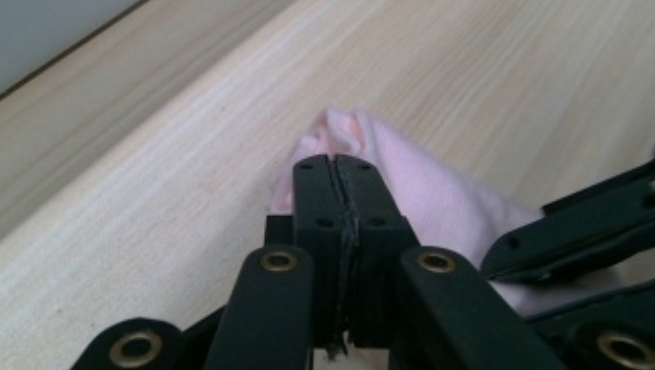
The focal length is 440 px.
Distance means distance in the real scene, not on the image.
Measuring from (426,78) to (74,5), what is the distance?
0.411ft

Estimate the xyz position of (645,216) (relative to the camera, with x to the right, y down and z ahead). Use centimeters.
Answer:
(6.5, 0.6, 9.6)

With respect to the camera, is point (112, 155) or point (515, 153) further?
point (515, 153)

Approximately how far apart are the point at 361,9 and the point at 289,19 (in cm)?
3.1

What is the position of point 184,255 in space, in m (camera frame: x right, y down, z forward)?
(-0.041, 0.020, 0.124)

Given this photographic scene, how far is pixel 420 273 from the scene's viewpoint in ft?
0.208

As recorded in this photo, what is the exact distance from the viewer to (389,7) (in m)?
0.183

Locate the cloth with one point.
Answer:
(430, 179)

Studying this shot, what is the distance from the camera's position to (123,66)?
0.151 metres

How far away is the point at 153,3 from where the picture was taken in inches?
6.55

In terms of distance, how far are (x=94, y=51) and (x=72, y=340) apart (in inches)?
3.92

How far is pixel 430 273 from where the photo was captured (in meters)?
0.064

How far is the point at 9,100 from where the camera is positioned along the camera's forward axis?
0.452 ft

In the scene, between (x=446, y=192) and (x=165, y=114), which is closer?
(x=446, y=192)

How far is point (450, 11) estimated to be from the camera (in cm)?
18.7

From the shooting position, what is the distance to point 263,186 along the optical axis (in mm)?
137

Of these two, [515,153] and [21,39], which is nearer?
[21,39]

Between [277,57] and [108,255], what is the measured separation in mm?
90
